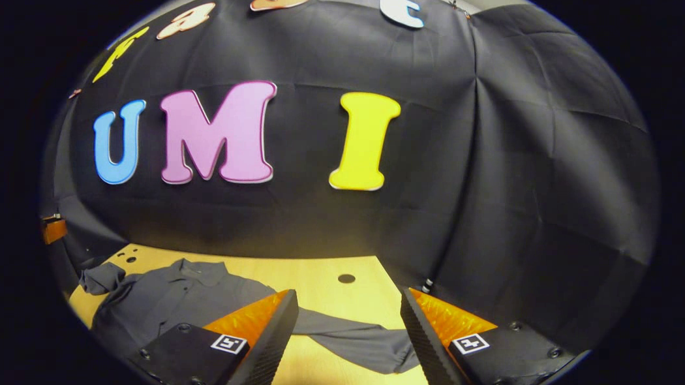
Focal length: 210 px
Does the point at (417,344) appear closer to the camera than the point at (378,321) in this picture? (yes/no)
Yes

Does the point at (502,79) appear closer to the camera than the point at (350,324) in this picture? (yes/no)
No

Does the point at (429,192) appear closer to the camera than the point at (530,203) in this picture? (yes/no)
No

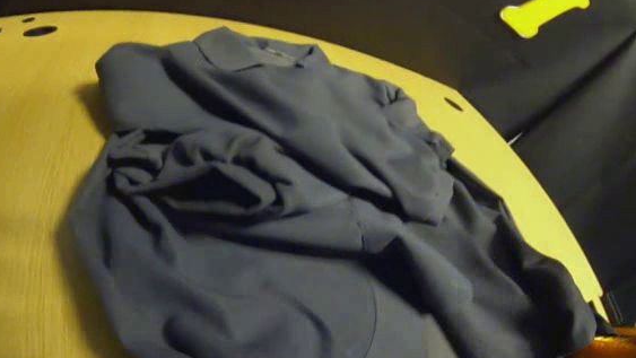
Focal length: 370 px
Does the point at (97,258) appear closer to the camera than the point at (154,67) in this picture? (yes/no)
Yes

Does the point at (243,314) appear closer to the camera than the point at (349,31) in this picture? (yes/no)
Yes

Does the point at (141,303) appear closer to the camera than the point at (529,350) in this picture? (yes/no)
Yes

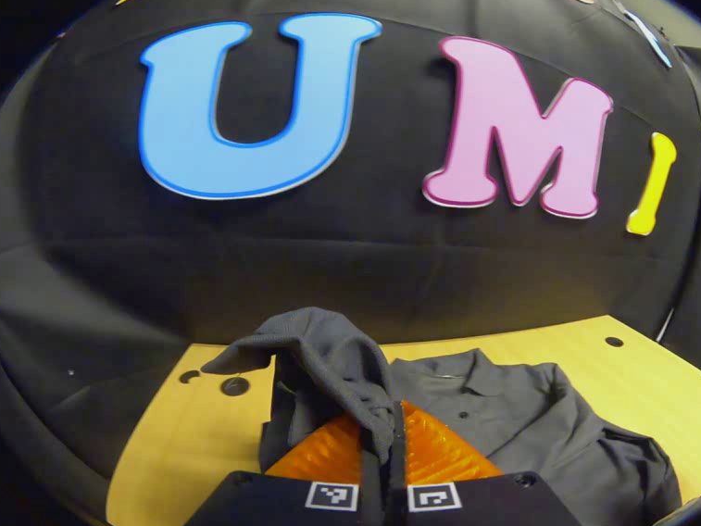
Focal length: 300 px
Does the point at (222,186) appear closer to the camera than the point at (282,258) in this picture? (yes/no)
Yes

